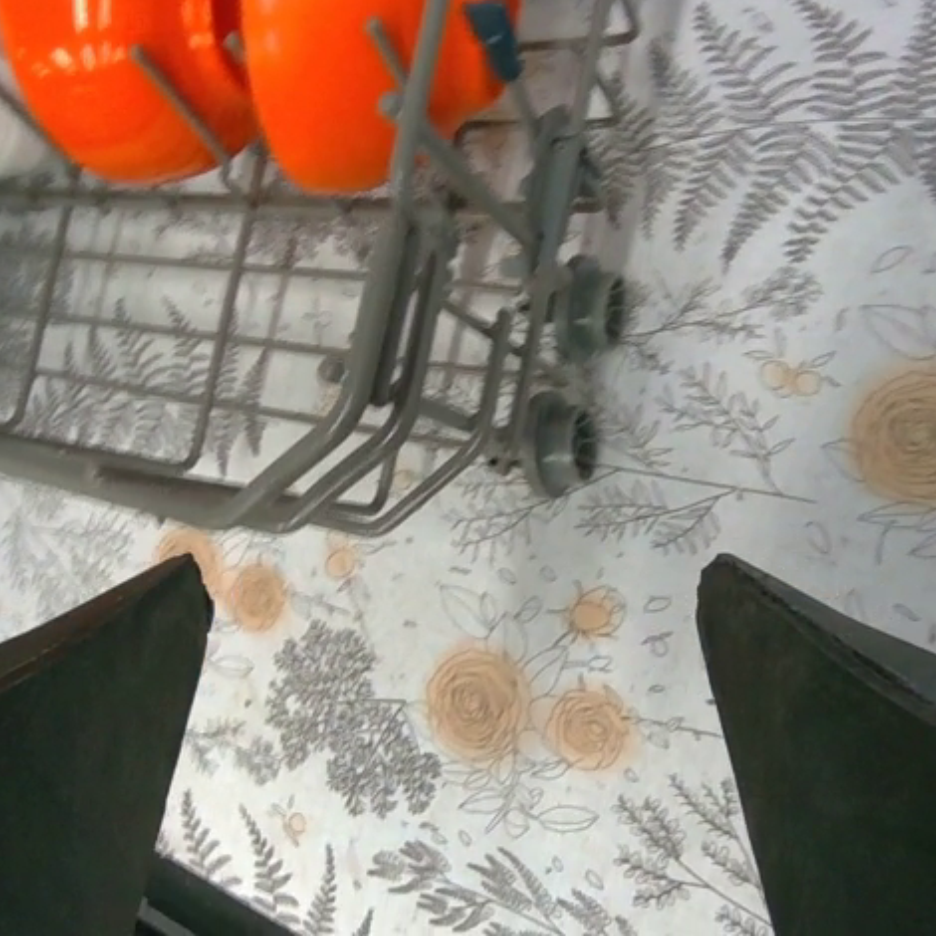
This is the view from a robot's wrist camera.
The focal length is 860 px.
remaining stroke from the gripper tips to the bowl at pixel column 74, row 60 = 19 centimetres
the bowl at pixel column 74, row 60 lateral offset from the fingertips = left: 12 centimetres
